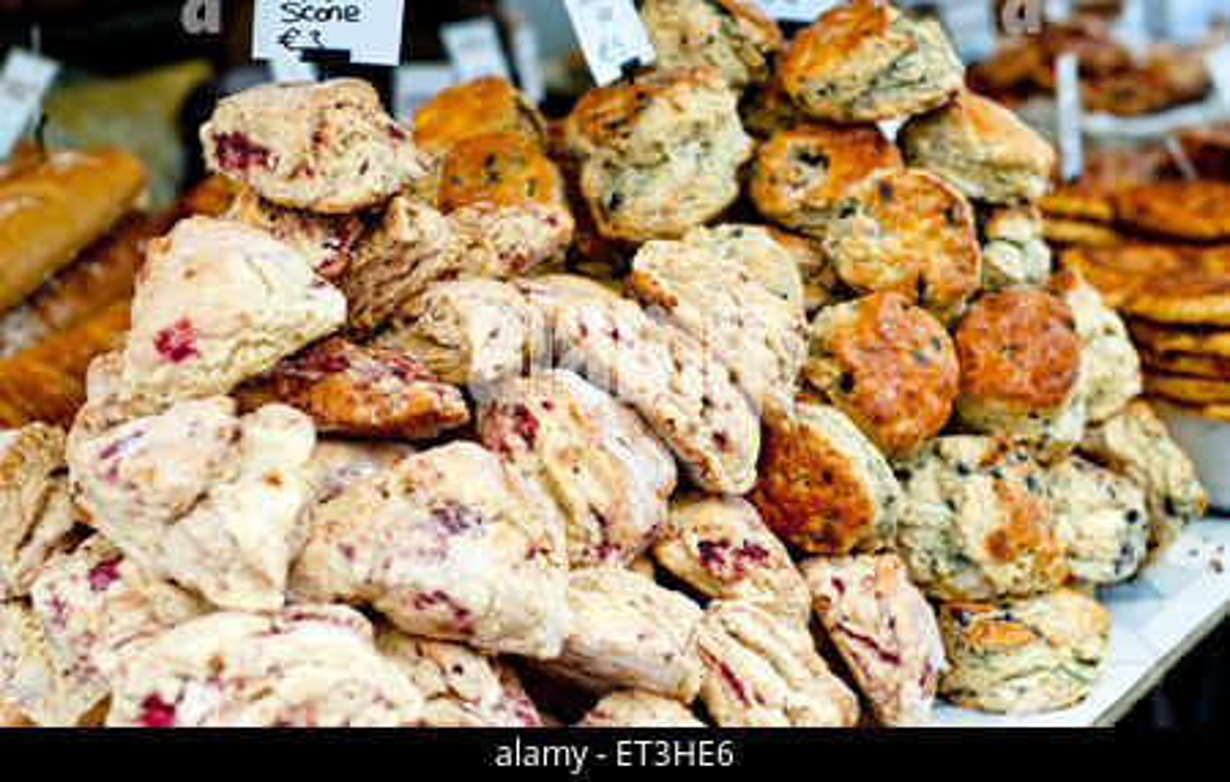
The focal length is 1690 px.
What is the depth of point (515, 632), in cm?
63.8
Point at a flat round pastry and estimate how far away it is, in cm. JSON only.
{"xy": [908, 241], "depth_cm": 82.4}
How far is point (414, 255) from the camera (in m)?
0.720
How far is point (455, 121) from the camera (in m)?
0.892
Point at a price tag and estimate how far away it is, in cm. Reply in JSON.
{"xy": [1070, 116], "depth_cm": 117.7}
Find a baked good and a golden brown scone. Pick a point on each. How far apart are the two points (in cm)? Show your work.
Baked good: pixel (263, 673), depth: about 59.2 cm
Golden brown scone: pixel (359, 392), depth: about 67.1 cm
Difference across the image: about 10.1 cm
Depth difference = 67.1 - 59.2 = 7.9 cm
Distance = sqrt(difference across the image^2 + depth difference^2) = sqrt(10.1^2 + 7.9^2) = 12.8 cm
